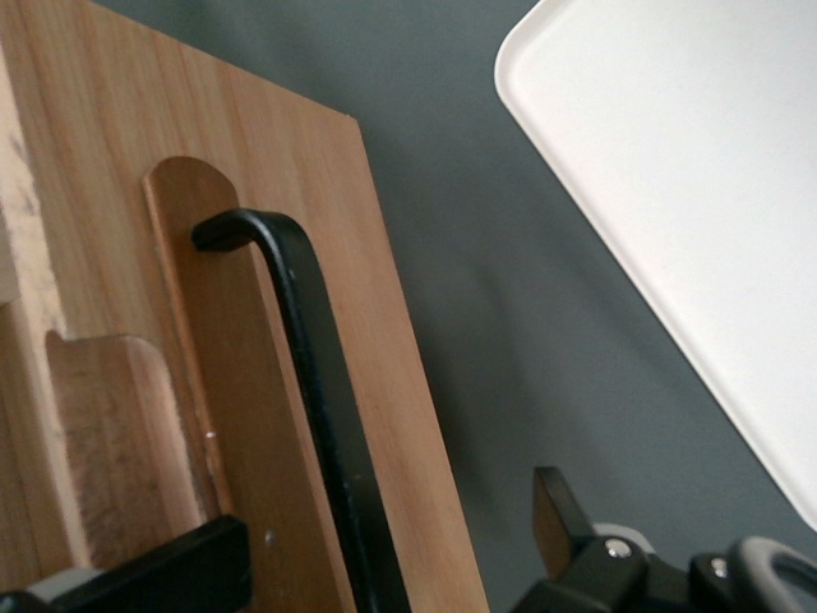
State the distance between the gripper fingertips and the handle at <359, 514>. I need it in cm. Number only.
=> 2.3
